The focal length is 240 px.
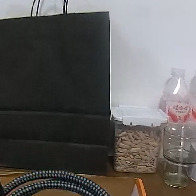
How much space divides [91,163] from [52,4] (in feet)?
1.25

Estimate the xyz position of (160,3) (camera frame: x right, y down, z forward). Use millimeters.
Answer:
(155, -228, 545)

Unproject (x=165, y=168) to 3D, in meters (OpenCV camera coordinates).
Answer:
(0.142, 0.137, 0.475)

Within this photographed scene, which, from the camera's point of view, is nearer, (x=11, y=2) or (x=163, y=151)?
(x=163, y=151)

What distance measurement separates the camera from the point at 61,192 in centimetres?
33.9

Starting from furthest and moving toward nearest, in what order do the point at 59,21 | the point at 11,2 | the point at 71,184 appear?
the point at 11,2 > the point at 59,21 > the point at 71,184

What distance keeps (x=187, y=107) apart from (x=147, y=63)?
5.40 inches

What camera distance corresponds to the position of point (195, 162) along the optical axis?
0.46 m

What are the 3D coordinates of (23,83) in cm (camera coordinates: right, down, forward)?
(-15.0, -3.3, 48.2)

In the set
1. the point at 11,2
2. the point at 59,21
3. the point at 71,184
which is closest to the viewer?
the point at 71,184

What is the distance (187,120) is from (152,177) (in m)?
0.15

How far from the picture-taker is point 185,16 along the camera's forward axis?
0.55 m

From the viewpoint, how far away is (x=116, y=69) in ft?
1.89

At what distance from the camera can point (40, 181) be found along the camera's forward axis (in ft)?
0.44

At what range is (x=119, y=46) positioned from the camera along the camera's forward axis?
56.7cm

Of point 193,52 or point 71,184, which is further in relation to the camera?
point 193,52

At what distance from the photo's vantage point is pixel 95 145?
486mm

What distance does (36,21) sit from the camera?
0.47m

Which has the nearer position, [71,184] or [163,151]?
[71,184]

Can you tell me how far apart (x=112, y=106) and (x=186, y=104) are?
6.85 inches

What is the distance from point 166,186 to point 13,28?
442mm

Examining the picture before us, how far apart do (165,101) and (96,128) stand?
0.17 meters

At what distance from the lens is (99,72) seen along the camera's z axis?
0.46 m
